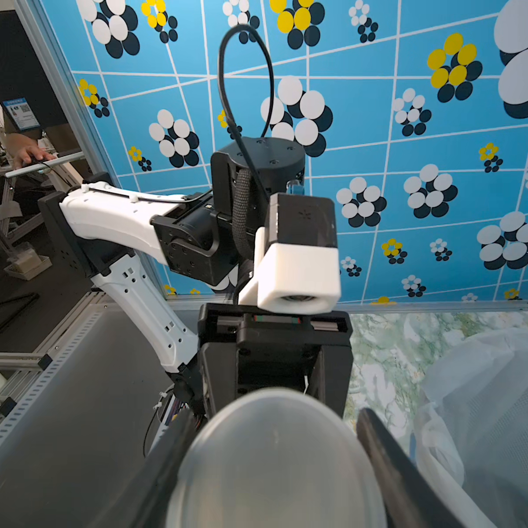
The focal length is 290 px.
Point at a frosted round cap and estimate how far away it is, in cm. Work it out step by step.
Location: (271, 448)
Edge pixels: (184, 458), (367, 458)
Span in the image = 367 − 184 = 183 px
Actual span ≈ 4.5 cm
Distance from the camera = focal length × actual span / span in the image = 290 × 4.5 / 183 = 7.1 cm
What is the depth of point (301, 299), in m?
0.126
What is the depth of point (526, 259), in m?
0.656
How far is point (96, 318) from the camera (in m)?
0.856
